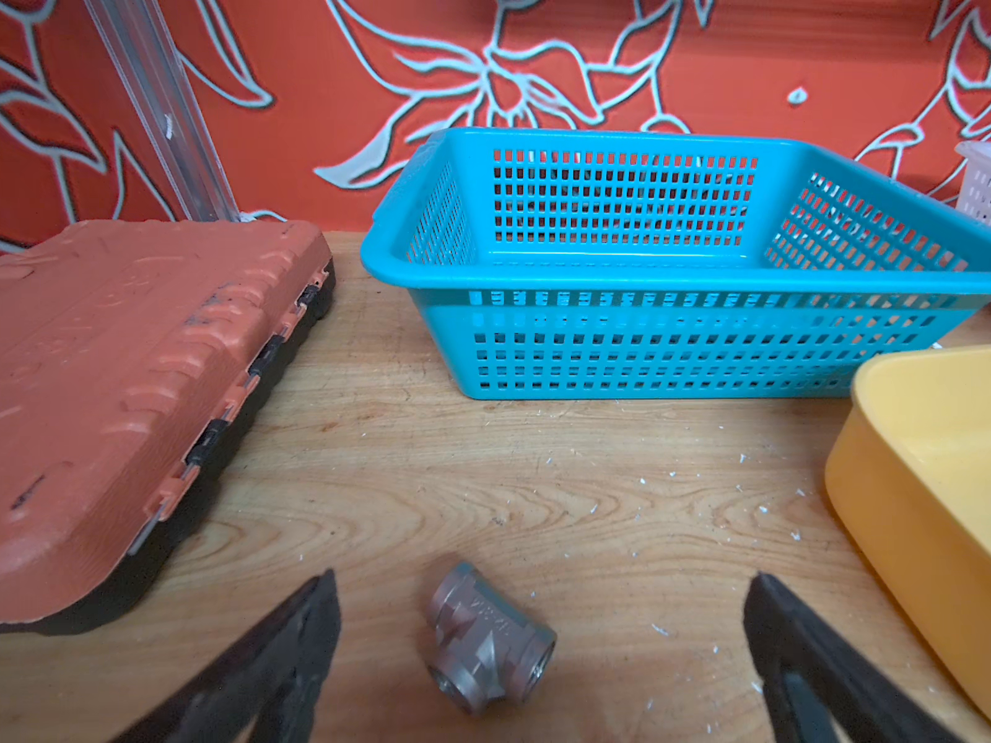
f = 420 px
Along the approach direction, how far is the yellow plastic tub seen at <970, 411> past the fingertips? approx. 5.4 inches
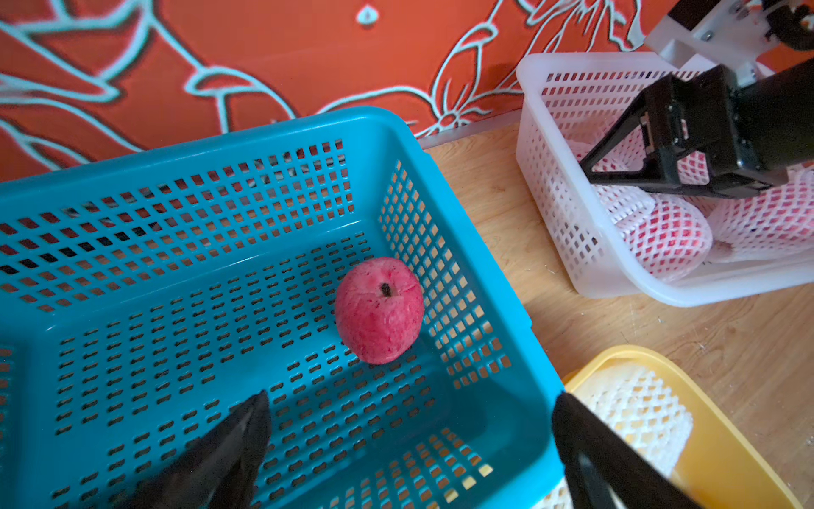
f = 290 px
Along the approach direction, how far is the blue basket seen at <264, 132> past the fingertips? approx. 6.3 inches
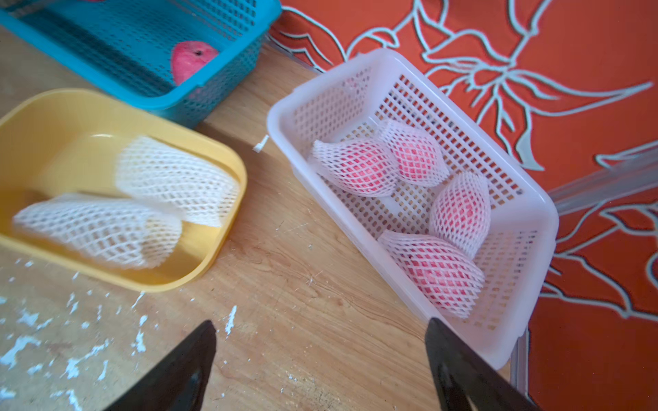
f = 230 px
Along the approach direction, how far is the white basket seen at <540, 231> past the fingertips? approx. 7.8 inches
